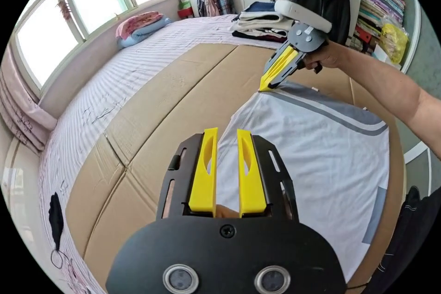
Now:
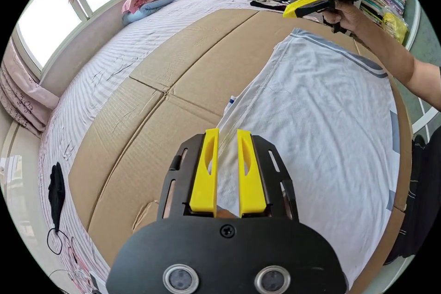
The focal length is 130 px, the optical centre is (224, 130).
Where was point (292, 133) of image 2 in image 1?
hidden
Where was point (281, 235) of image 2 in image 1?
on the gripper
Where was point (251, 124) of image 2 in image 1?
hidden
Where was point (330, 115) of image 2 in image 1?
hidden
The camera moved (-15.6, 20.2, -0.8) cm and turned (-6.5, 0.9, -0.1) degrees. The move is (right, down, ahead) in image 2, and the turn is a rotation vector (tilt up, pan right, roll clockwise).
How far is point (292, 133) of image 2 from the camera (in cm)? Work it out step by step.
Same point in image 1: hidden, so can't triangulate
Depth by eye ≈ 25.0 cm
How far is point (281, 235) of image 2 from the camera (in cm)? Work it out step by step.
Same point in image 1: it moves with the camera, so can't triangulate
Depth by eye ≈ 4.4 cm
